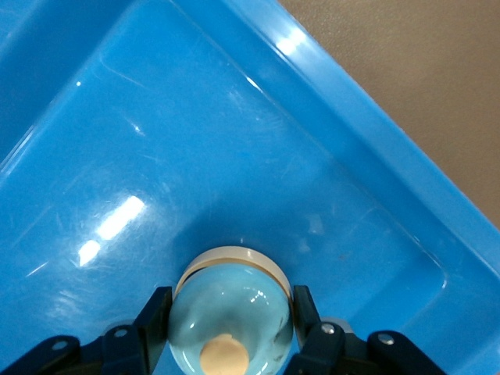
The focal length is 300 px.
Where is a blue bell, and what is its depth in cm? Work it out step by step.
Pixel: (231, 314)
Edge pixels: (170, 310), (293, 310)
Apparent size = 293 - 170 = 123 px
True size ≈ 5.5 cm
Depth = focal length * true size / apparent size = 300 * 5.5 / 123 = 13.4 cm
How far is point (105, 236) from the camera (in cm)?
16.1
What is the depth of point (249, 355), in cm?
12.2
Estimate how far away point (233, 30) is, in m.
0.13
